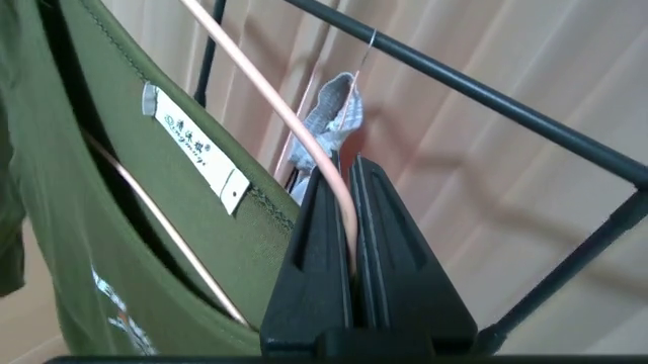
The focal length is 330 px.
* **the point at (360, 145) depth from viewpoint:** 642 mm
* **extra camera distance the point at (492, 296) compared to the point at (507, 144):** 133 mm
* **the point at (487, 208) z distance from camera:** 568 mm
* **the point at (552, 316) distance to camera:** 600 mm
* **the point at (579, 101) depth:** 437 mm
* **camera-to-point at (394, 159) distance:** 619 mm
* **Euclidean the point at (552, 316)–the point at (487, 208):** 249 mm
